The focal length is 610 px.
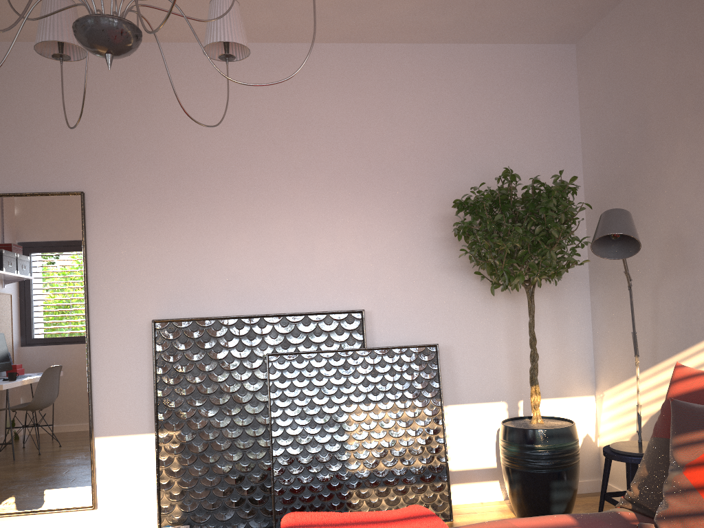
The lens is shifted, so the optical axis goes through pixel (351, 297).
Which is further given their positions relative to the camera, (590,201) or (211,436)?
(590,201)

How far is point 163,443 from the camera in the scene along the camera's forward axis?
11.5 feet

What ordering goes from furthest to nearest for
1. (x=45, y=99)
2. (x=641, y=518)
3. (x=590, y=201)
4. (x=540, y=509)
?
(x=590, y=201)
(x=45, y=99)
(x=540, y=509)
(x=641, y=518)

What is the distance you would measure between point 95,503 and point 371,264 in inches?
84.7

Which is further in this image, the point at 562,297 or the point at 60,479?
the point at 562,297

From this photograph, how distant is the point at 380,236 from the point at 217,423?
1.49m

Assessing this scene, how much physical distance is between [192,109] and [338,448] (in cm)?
220

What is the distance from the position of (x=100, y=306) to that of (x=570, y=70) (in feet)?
10.9

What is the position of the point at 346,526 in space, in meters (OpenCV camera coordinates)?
(-0.02, 0.69, 1.84)

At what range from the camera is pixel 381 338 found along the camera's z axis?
149 inches

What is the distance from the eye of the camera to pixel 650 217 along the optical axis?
10.8 feet

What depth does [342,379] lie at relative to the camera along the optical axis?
3.56m

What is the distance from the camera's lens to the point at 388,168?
3.82 metres

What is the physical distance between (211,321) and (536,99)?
8.21 ft

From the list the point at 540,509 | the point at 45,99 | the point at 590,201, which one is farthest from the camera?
the point at 590,201

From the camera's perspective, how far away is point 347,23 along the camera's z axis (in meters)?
3.55

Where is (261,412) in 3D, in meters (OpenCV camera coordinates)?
(-0.53, 0.67, 3.57)

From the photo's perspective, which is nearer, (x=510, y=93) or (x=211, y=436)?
(x=211, y=436)

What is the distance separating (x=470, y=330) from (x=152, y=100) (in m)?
2.41

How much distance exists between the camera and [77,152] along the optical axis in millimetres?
3598

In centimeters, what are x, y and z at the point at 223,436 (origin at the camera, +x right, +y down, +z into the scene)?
(-74, 81, 353)

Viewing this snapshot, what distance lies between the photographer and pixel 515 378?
12.7 ft

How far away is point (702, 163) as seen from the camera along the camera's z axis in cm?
286
